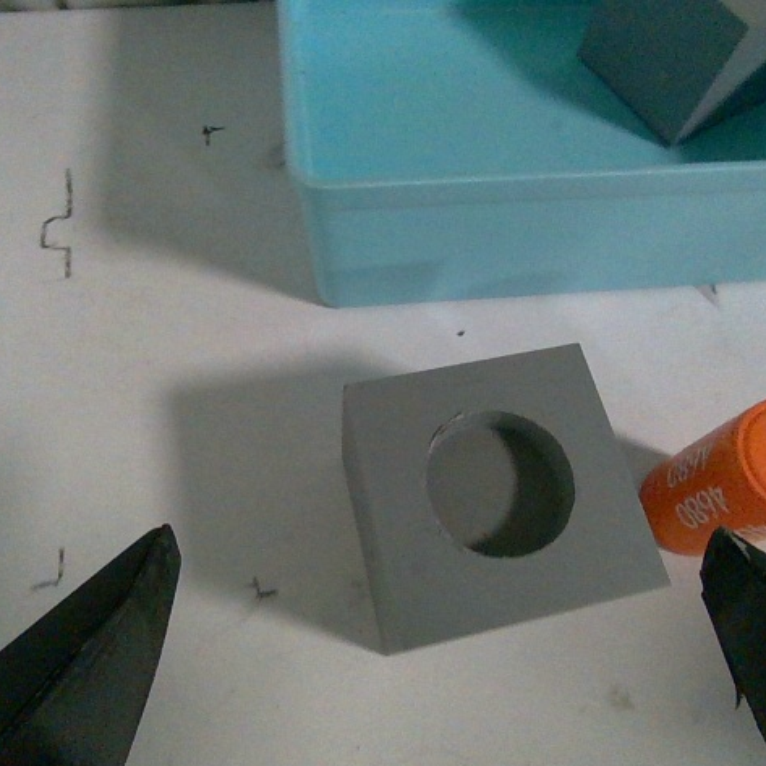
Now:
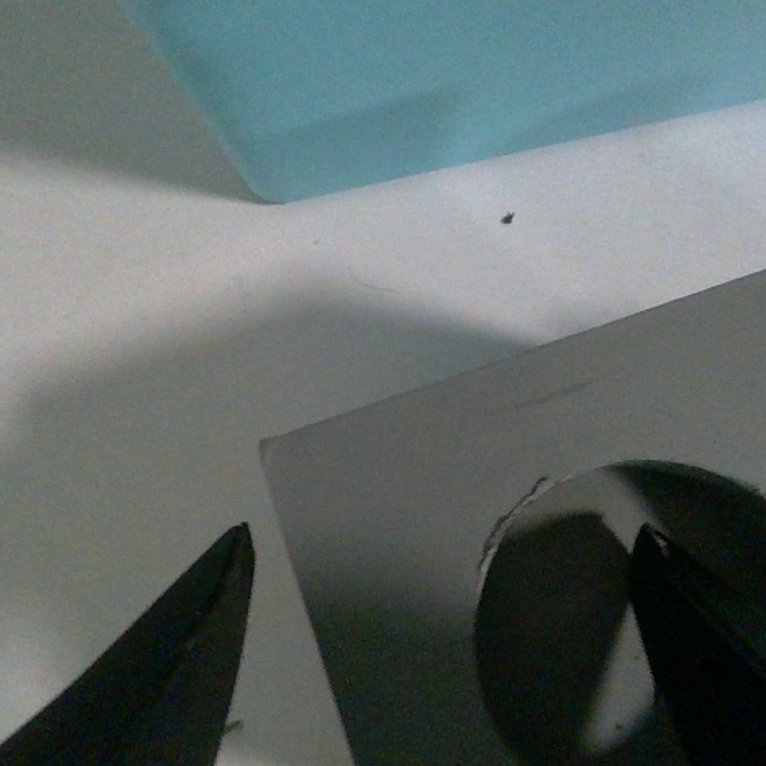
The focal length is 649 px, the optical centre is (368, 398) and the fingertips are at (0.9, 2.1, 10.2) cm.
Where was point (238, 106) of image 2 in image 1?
[335, 255]
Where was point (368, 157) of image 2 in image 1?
[389, 290]
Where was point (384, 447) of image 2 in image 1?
[396, 392]
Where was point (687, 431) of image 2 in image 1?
[519, 403]
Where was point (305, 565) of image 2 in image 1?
[358, 433]
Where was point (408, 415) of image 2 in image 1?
[407, 382]
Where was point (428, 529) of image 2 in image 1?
[410, 425]
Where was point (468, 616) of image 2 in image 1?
[424, 460]
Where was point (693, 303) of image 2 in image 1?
[526, 355]
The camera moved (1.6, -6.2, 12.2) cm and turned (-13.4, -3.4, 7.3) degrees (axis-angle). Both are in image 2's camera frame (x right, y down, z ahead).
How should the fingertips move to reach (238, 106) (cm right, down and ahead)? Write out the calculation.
Match in image 1: (335, 255)
Lens distortion: small
Without the rotation = (335, 255) rotated by (13.4, 3.4, -7.3) degrees = (343, 88)
Disparity in x = 343 - 238 = 105 px
Pixels from centre = 343 - 368 = -25 px
Depth = (focal length * move right - pixels from centre * move ahead) / disparity = (649 * 1.6 - (-25) * 12.2) / 105 = (1038.4 - (-305)) / 105 = 1343.4 / 105 = 12.8 cm
Right of the camera = (x - centre x) * depth / focal length = (238 - 368) * 12.8 / 649 = -2.6 cm
Down from the camera = (y - centre y) * depth / focal length = (106 - 398) * 12.8 / 649 = -5.8 cm
Offset = (right, down, depth) - fingertips = (-2.6, -5.8, 12.8) - (0.9, 2.1, 10.2) = (-3.5, -7.9, 2.6) cm
Between the fingers? no
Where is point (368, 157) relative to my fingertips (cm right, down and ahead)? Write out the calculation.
Match in image 1: (389, 290)
Lens distortion: small
Without the rotation = (389, 290) rotated by (13.4, 3.4, -7.3) degrees = (405, 120)
Disparity in x = 405 - 368 = 37 px
Pixels from centre = 405 - 368 = 37 px
Depth = (focal length * move right - pixels from centre * move ahead) / disparity = (649 * 1.6 - 37 * 12.2) / 37 = (1038.4 - 451.4) / 37 = 587 / 37 = 15.9 cm
Right of the camera = (x - centre x) * depth / focal length = (368 - 368) * 15.9 / 649 = 0.0 cm
Down from the camera = (y - centre y) * depth / focal length = (157 - 398) * 15.9 / 649 = -5.9 cm
Offset = (right, down, depth) - fingertips = (0.0, -5.9, 15.9) - (0.9, 2.1, 10.2) = (-0.9, -8.0, 5.7) cm
Between the fingers? no
